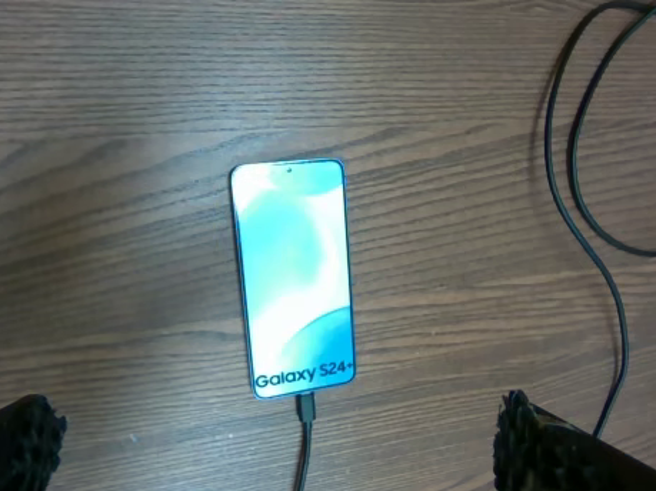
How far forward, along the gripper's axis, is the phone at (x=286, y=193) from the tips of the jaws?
Approx. 8.6 inches
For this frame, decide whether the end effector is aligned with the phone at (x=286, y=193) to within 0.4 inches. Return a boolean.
False
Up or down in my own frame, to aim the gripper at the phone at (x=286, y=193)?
Down
